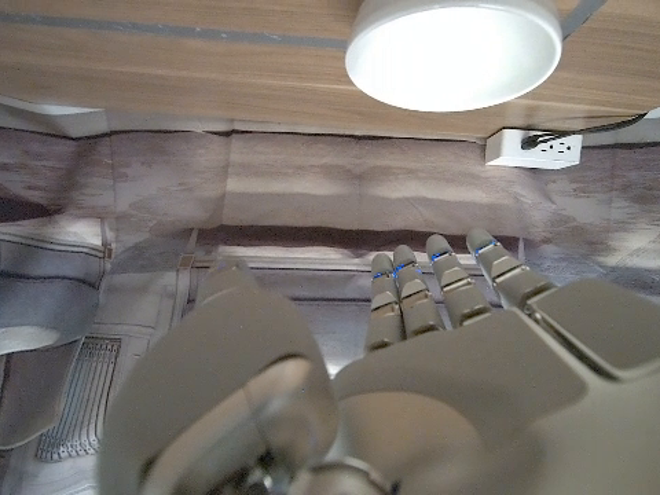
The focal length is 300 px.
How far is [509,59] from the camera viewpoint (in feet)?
0.700

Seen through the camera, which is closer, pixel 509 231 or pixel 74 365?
pixel 509 231

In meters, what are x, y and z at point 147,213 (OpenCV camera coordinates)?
(-0.329, -0.055, 0.621)

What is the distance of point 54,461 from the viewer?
1.834ft

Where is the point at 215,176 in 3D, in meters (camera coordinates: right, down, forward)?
(-0.200, -0.115, 0.589)

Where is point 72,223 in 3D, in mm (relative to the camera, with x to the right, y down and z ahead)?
(-457, -37, 626)

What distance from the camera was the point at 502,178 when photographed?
53.8 cm

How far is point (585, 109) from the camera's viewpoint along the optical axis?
0.382 metres

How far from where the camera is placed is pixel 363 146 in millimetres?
563

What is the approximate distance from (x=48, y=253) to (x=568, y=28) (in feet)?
2.682

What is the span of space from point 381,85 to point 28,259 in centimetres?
69.2

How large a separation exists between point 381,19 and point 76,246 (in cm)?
68.6

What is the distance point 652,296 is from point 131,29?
0.805m

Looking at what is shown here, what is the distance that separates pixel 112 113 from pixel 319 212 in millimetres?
413

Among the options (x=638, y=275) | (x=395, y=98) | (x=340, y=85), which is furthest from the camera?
(x=638, y=275)

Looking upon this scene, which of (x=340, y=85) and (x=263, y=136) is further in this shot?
(x=263, y=136)

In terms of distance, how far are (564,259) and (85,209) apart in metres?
0.890

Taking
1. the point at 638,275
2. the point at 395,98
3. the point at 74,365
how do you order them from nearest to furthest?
the point at 395,98, the point at 638,275, the point at 74,365

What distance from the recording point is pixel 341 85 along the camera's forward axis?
0.407m

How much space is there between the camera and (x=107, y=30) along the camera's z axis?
1.160 feet

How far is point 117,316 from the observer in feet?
1.931

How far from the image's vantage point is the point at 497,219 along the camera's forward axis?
1.725 feet
